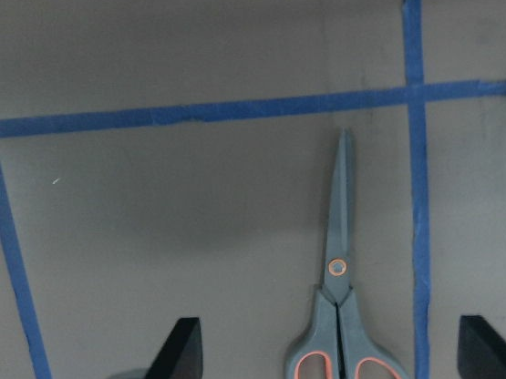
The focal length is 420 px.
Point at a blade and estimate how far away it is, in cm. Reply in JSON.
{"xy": [337, 282], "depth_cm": 25.1}
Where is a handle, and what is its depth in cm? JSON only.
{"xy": [359, 351], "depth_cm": 25.8}
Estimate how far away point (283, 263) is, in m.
0.255
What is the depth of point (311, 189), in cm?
24.6
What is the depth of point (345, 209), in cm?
24.3
